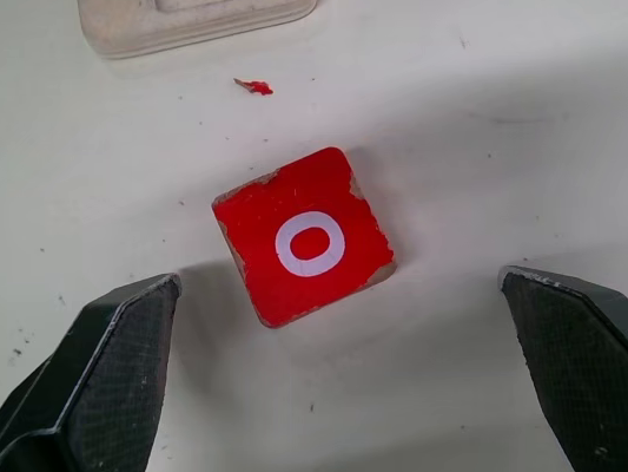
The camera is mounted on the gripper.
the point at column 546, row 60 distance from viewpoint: 4.7 in
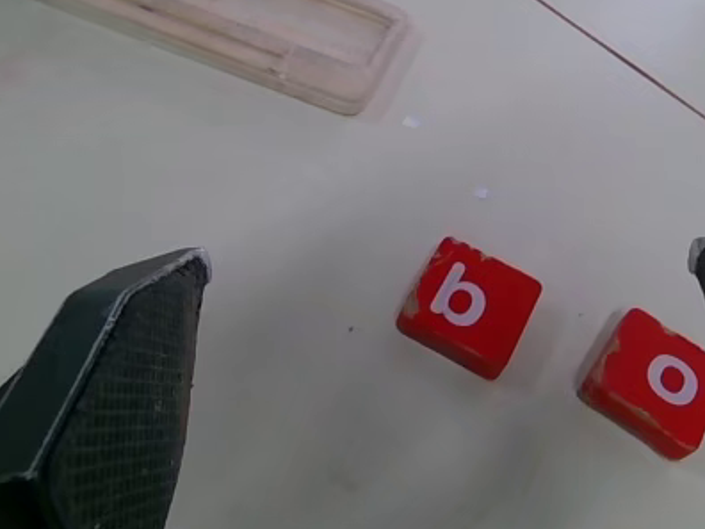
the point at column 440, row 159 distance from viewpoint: 8.6 in
